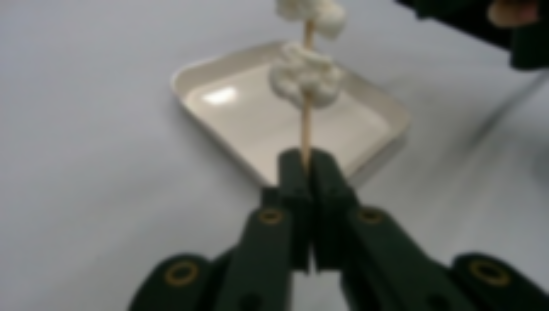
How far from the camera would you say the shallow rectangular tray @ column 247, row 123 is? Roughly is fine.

About 0.21 m

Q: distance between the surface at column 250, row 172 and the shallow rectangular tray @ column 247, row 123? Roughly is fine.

About 0.05 m

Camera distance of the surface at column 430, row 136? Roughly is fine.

About 0.24 m

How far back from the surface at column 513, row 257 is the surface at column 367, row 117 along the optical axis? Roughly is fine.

About 0.07 m

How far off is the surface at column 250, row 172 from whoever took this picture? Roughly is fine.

About 0.17 m

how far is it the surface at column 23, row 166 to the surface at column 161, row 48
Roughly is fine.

About 0.16 m

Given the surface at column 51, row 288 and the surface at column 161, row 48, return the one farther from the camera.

The surface at column 161, row 48

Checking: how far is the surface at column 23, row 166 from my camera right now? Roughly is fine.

About 0.16 m

